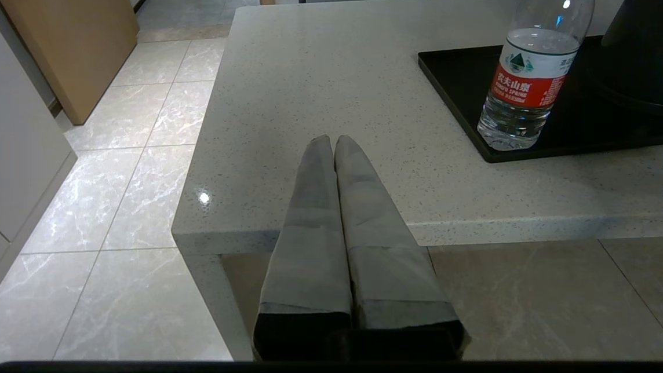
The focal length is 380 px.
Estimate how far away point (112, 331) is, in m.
1.19
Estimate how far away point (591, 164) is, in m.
0.43
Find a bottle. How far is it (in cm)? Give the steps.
Pixel: (531, 72)
Edges: (506, 36), (572, 64)
Apparent span = sqrt((572 - 506)**2 + (64 - 36)**2) = 72 px
Actual span ~ 6.8 cm
Distance from the camera = focal length * actual span / apparent span = 380 * 6.8 / 72 = 35.9 cm
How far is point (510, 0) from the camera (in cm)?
78.7
